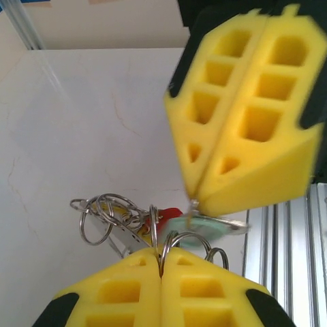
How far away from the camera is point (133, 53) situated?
0.740 metres

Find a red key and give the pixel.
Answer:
(170,214)

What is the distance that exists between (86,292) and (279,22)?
0.094 meters

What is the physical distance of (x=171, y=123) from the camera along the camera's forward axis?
91 mm

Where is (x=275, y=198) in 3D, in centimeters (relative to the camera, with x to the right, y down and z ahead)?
(3.7, 1.1, 8.9)

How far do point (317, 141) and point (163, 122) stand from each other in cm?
50.5

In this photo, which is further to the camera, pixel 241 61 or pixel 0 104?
pixel 0 104

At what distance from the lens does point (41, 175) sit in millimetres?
535

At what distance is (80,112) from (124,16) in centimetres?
30.6

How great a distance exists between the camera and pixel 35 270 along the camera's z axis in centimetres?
42.3

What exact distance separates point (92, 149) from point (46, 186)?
116 millimetres

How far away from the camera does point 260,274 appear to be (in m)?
0.374

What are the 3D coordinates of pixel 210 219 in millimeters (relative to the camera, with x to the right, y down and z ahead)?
(15, 18, 87)

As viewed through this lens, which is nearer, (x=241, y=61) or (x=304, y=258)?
(x=241, y=61)

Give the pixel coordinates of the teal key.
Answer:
(203, 225)

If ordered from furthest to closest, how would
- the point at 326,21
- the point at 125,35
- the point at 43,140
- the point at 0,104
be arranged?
the point at 125,35, the point at 0,104, the point at 43,140, the point at 326,21

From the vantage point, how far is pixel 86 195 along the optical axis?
1.614 ft

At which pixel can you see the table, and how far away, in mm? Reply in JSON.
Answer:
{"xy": [42, 170], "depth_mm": 542}

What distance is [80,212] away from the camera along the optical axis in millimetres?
473

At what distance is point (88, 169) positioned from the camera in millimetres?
527

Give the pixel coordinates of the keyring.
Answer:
[104, 216]
